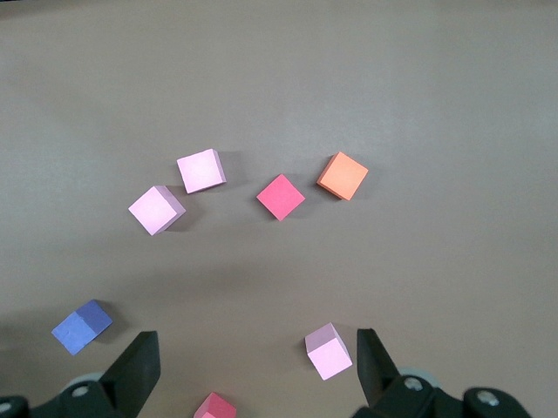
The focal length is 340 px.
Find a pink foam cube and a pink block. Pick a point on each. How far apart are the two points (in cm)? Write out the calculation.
Pink foam cube: at (326, 348), depth ≈ 60.4 cm
Pink block: at (158, 208), depth ≈ 56.7 cm
Gap in the image plane ≈ 38.3 cm
Depth gap = 60.4 - 56.7 = 3.7 cm
Straight-line distance = sqrt(gap in the image plane^2 + depth gap^2) = sqrt(38.3^2 + 3.7^2) = 38.5 cm
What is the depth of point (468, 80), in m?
0.616
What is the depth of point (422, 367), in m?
0.670
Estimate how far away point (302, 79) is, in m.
0.612
